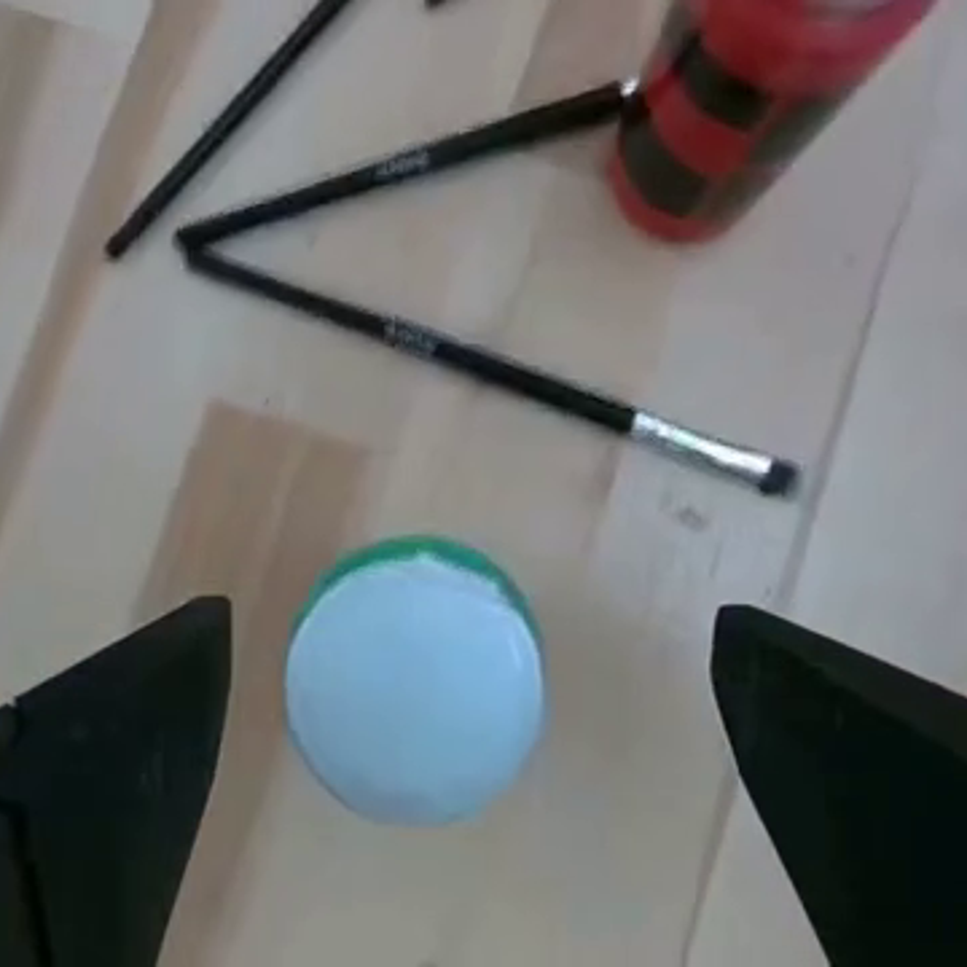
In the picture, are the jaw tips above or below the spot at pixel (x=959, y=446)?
below
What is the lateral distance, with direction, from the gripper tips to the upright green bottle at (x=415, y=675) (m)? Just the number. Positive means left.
0.009
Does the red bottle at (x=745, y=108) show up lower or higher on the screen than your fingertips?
higher
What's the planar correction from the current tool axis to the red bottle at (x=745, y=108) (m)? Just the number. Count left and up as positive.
[-0.046, 0.064]
